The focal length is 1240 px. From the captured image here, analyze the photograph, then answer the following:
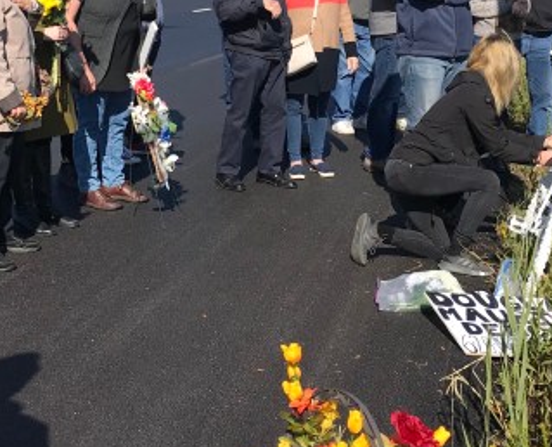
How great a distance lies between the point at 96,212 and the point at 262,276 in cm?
196

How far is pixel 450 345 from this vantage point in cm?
588

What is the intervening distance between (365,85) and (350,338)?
7.17 metres

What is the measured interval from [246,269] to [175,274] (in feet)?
1.37

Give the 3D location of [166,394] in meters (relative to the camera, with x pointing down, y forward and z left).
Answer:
(0.72, 5.30, 0.46)

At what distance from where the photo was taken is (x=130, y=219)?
8.45m

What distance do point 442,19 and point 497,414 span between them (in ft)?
14.8

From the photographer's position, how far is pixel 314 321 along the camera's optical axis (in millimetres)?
6274

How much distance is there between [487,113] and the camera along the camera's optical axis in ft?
22.7

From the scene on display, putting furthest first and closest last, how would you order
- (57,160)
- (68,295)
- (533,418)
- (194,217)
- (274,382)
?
(57,160), (194,217), (68,295), (274,382), (533,418)

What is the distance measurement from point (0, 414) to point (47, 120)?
10.4 feet

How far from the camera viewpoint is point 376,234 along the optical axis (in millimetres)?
7324

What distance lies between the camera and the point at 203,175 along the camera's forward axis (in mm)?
9994

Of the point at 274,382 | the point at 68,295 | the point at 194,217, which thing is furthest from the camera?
the point at 194,217

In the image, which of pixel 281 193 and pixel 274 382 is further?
pixel 281 193

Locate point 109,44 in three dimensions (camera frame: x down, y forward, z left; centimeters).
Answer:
(-123, 858, 113)

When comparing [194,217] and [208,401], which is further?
[194,217]

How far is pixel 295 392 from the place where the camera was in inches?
119

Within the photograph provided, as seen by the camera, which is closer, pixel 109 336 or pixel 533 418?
pixel 533 418

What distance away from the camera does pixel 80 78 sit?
8.33 meters

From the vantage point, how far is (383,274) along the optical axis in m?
7.17

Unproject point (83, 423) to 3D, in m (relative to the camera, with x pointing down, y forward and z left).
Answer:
(0.79, 4.99, 0.76)

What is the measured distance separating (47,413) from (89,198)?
3754 millimetres
